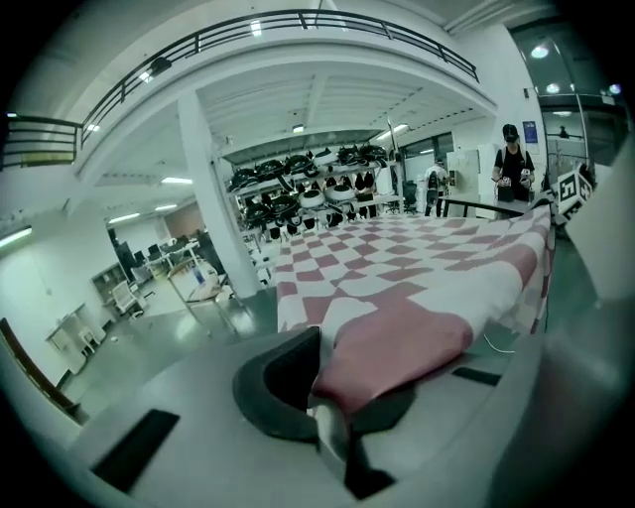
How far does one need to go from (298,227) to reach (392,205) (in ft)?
16.195

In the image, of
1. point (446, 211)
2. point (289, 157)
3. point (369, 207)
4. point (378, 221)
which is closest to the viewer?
point (378, 221)

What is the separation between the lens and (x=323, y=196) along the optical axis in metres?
1.621

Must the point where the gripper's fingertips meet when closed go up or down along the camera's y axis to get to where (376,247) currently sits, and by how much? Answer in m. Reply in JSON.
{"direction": "up", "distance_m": 0.071}

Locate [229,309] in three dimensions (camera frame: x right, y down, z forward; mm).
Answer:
(-1043, 653, 1537)

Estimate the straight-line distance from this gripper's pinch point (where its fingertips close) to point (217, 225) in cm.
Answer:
157.5

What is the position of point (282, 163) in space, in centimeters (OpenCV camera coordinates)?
(-40.5, -97.9, 147.1)

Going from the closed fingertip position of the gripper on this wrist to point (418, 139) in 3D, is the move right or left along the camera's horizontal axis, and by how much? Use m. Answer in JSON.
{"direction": "right", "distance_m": 3.382}

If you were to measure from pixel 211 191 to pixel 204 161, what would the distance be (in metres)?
0.300

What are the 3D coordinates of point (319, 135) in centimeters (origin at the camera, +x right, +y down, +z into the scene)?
(0.5, -125.7, 136.5)

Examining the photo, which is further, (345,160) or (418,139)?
(418,139)

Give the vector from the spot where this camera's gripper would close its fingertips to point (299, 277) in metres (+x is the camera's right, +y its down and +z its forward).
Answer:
(-0.061, 0.010, 0.277)

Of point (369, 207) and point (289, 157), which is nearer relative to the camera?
point (289, 157)

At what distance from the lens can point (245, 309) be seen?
149.6 centimetres

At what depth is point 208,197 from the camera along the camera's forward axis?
1.177 meters

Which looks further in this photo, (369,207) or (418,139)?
(418,139)

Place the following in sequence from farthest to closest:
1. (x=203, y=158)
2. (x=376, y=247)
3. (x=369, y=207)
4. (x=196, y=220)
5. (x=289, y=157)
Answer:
1. (x=196, y=220)
2. (x=369, y=207)
3. (x=289, y=157)
4. (x=203, y=158)
5. (x=376, y=247)

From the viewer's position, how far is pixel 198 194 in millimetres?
1144

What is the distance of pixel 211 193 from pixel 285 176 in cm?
72.0

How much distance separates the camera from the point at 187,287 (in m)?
3.021

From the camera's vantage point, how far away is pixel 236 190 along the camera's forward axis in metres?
1.295

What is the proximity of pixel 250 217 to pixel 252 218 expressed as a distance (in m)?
0.031

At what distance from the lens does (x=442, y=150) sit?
11.168ft

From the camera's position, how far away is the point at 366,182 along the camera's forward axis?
2.111 meters

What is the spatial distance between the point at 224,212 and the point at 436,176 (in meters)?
4.364

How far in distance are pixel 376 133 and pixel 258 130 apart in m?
2.442

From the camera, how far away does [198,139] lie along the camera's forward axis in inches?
37.59
